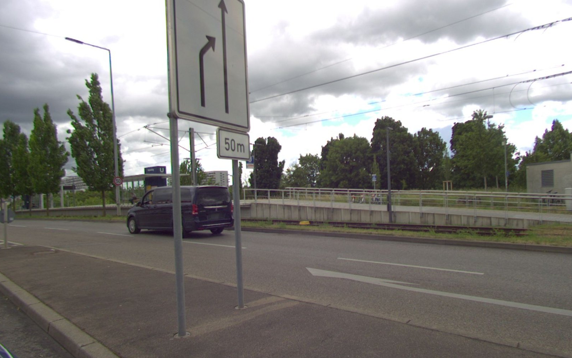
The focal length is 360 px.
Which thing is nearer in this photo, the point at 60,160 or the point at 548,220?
the point at 548,220

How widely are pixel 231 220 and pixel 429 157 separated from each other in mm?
39217

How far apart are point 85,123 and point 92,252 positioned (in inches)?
752

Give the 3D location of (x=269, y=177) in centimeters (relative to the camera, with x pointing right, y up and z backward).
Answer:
(-261, 17, -5974)

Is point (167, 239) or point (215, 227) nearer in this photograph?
point (215, 227)

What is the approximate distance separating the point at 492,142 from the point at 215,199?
31.7 metres

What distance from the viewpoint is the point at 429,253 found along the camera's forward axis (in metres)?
8.34

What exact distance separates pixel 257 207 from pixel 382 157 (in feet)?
77.1

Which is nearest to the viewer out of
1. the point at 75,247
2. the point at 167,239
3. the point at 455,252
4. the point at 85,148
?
the point at 455,252

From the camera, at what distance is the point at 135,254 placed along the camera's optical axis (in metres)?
9.63

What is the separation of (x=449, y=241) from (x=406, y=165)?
34595 mm

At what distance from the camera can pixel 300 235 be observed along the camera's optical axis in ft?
41.1

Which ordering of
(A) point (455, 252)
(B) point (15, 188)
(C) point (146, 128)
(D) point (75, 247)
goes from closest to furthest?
(A) point (455, 252) → (D) point (75, 247) → (C) point (146, 128) → (B) point (15, 188)

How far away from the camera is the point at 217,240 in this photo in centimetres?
1196

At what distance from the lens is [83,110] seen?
26.5 meters

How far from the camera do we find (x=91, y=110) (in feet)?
89.1

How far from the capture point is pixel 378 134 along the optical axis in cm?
4306

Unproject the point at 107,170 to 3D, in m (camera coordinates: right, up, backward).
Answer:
(-12.77, 0.60, -26.14)

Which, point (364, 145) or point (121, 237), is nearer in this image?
point (121, 237)

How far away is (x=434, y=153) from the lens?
158ft

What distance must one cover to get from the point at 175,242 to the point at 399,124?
3942cm

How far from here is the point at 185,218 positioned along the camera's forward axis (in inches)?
491

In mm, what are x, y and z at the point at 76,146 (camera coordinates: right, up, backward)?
(-14694, 2212, -25715)
